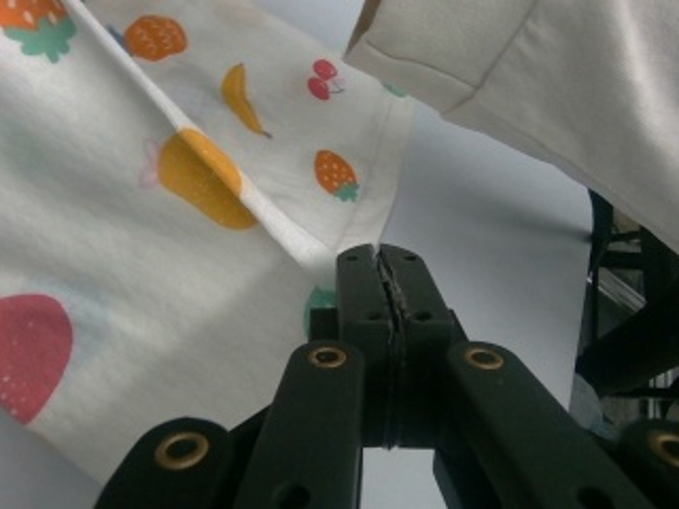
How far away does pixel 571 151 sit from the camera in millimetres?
187

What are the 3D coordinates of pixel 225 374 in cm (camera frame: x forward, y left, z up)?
(15.7, 3.9, -4.1)

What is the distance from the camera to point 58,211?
0.513 ft

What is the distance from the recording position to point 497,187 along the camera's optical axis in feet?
0.897

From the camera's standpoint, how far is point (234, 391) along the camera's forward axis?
0.155 metres

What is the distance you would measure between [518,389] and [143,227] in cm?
14.3

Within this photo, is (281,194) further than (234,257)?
Yes

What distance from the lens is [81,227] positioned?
0.157 meters

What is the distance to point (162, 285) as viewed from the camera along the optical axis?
161 millimetres

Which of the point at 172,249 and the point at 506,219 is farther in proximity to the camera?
the point at 506,219

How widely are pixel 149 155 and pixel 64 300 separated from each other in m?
0.061

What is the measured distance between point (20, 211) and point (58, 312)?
38 millimetres

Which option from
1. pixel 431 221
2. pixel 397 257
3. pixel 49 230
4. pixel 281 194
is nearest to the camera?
pixel 397 257

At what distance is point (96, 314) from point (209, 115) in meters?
0.103

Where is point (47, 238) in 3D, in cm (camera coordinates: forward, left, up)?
(15.1, 9.7, 0.5)

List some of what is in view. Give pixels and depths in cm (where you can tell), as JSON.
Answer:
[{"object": "white sleeve", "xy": [629, 104]}, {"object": "cloth", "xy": [98, 213], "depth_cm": 16.2}]

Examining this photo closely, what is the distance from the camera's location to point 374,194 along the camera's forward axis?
22.8cm

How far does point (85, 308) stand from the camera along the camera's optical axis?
14.8cm
